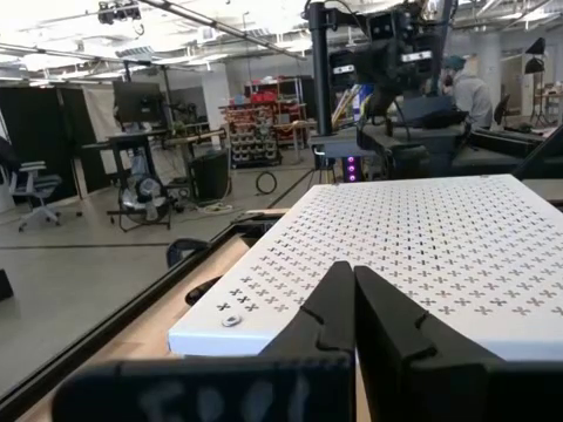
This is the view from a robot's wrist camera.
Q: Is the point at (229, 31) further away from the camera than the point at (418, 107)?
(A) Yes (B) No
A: A
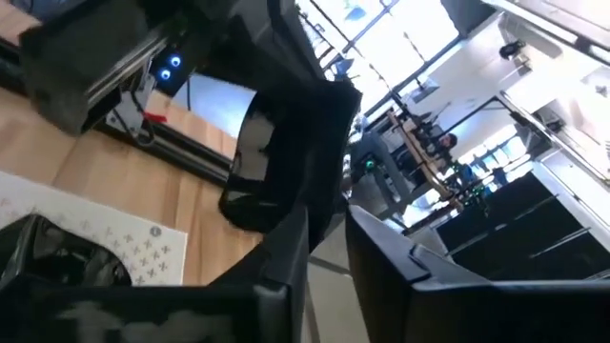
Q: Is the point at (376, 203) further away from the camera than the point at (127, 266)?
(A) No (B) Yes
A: B
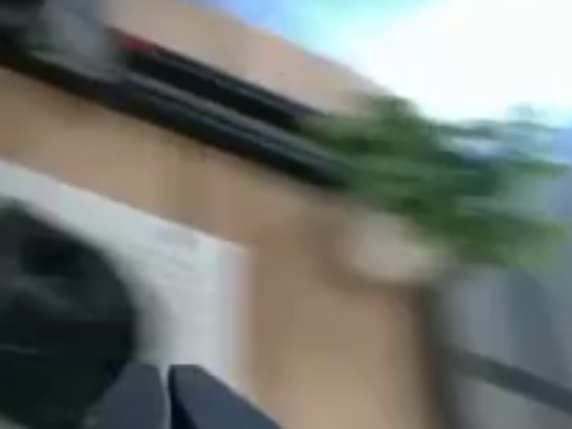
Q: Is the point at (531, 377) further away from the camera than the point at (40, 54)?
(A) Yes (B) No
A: A
